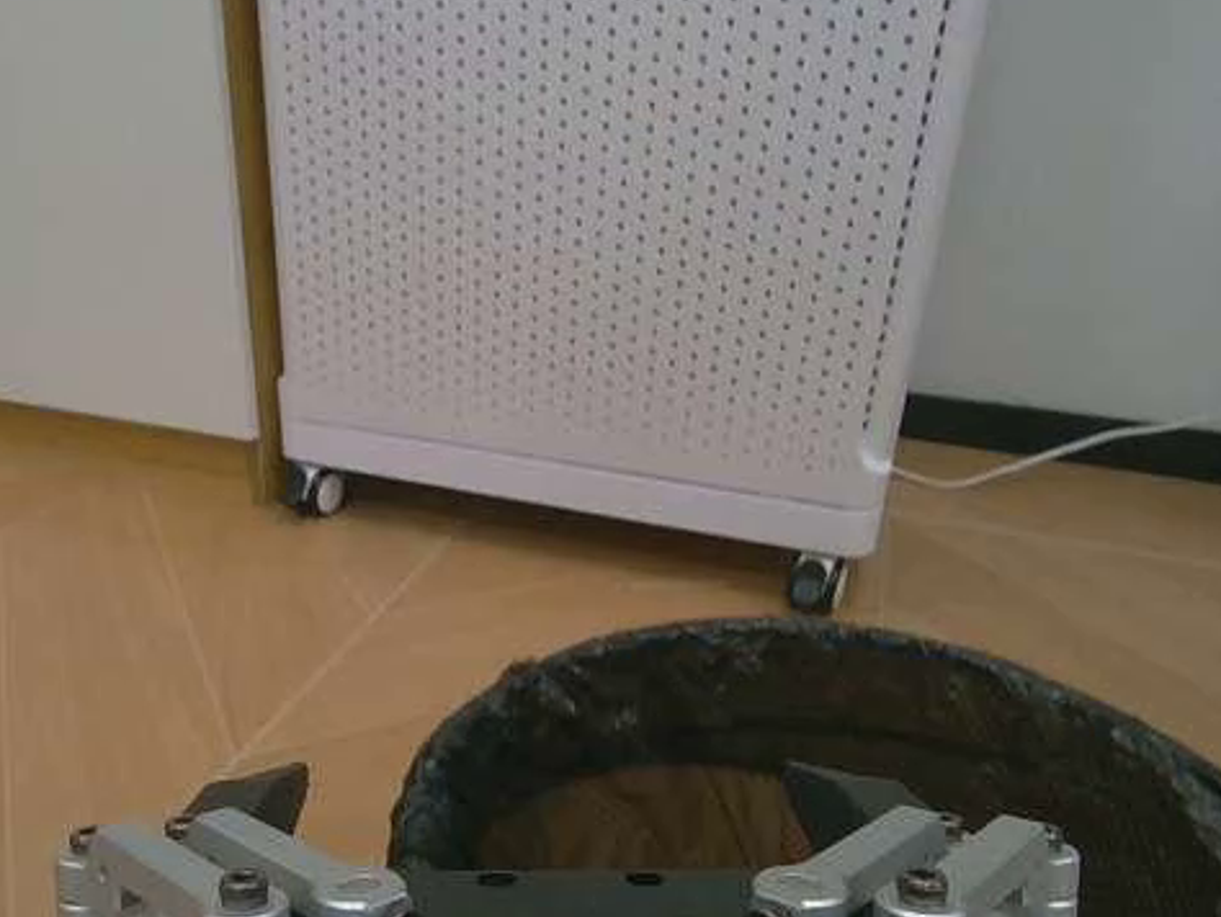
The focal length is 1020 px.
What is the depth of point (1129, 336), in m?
1.130
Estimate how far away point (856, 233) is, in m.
0.738
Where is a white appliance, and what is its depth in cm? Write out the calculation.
Pixel: (609, 173)
Edge pixels: (279, 262), (931, 262)
Size in the image = 931 - 279 = 652 px
Physical size ≈ 54.6 cm
Distance from the camera = focal length · physical size / size in the image = 1020 · 54.6 / 652 = 85.4 cm
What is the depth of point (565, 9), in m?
0.743
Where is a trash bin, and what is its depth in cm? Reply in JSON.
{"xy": [637, 748], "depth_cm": 34.5}
